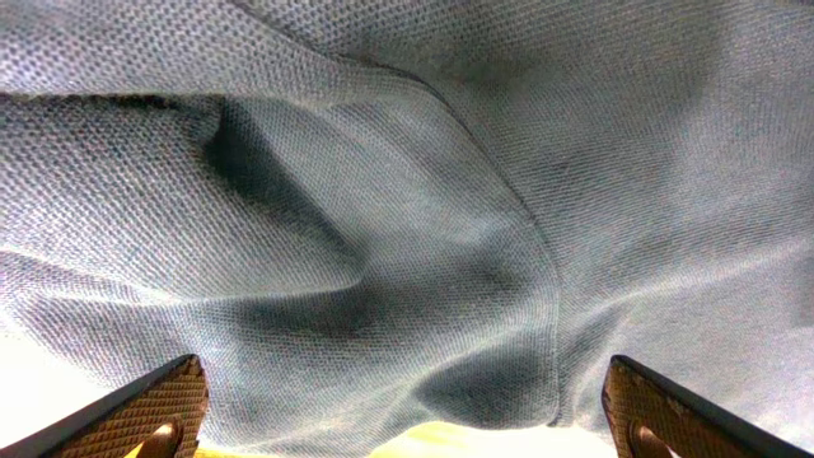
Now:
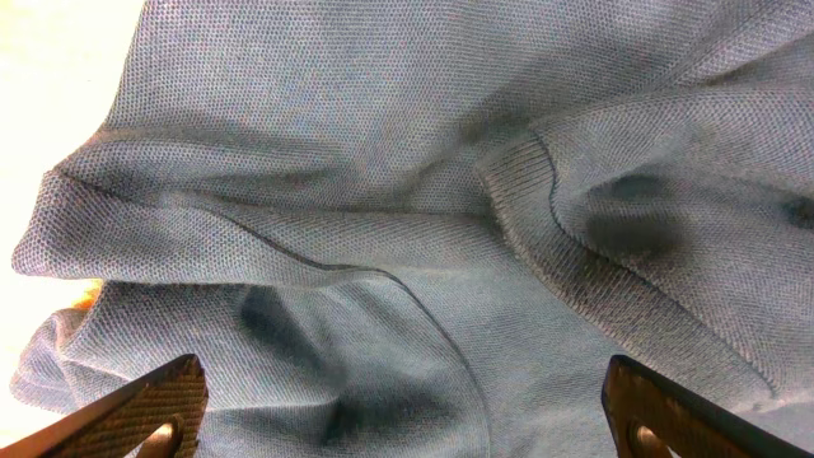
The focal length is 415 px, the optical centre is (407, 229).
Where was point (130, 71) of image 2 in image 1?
out of view
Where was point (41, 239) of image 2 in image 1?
out of view
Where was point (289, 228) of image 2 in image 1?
out of view
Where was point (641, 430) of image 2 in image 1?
on the gripper
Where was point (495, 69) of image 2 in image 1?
out of view
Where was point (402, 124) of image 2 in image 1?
out of view
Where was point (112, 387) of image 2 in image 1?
[41, 283]
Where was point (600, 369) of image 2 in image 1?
[703, 219]
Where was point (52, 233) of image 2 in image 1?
out of view
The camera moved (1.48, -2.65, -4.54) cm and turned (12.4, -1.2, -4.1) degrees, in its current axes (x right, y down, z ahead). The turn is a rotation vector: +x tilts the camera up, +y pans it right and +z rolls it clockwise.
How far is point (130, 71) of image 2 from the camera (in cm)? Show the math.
In image 1: out of view, so can't triangulate
Estimated depth ≈ 12.0 cm
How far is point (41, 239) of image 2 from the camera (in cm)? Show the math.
In image 1: out of view, so can't triangulate
Estimated depth ≈ 10.7 cm
